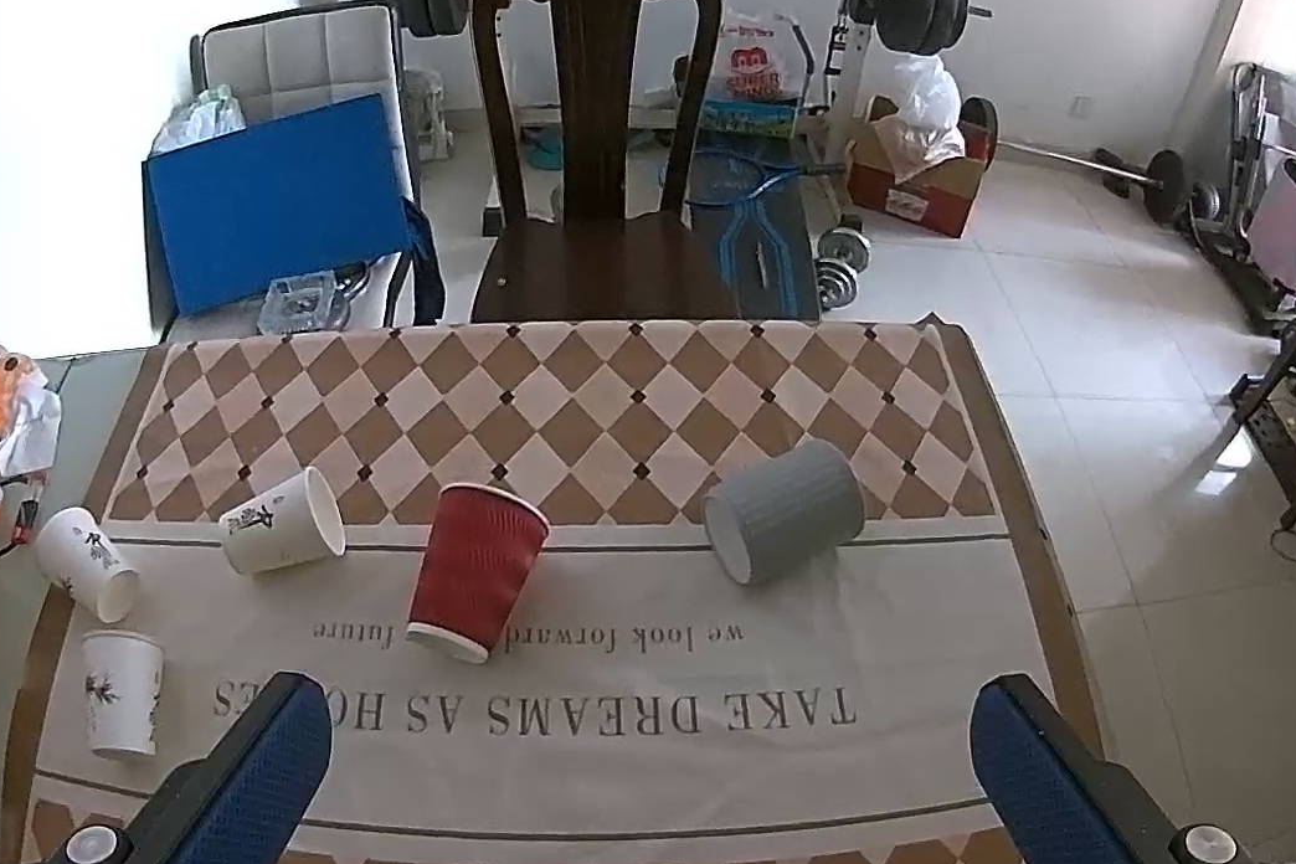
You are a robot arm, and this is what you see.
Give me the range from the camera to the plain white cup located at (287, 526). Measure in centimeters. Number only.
53.2
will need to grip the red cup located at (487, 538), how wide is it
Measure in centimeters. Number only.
7.3
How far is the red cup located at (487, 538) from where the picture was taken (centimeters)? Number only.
51.9
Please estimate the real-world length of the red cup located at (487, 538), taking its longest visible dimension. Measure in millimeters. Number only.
119
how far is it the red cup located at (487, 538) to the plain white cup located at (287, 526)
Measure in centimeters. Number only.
16.2
